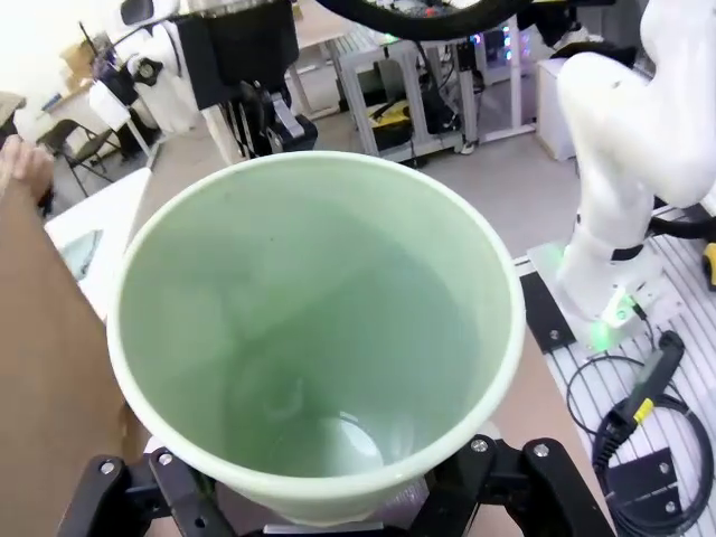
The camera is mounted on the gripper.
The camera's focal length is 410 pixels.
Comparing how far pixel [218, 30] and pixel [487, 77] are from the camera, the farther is pixel [487, 77].
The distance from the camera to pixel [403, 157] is 2.03 m.
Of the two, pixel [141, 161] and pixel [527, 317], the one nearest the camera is pixel [527, 317].
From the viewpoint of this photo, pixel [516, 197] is 1.83 m away.
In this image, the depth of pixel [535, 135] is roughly 2.09 m.
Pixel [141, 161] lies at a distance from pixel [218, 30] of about 3.50 m.
